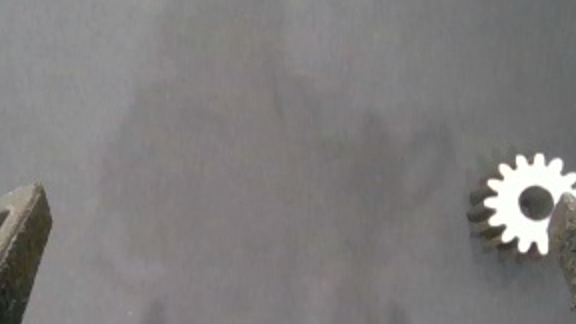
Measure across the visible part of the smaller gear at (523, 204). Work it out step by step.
True span ≈ 4.3 cm
Opposite edges: (497, 242), (557, 158)
Span in the image = √((557 - 497)² + (242 - 158)²) = 103 px
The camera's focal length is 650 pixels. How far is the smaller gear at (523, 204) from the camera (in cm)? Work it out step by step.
Distance = focal length · true span / span in the image = 650 · 4.3 / 103 = 27.1 cm
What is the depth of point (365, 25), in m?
0.307
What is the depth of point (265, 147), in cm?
30.0
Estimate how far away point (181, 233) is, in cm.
29.6
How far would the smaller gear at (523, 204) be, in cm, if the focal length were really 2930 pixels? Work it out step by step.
Distance = focal length · true span / span in the image = 2930 · 4.3 / 103 = 122.3 cm
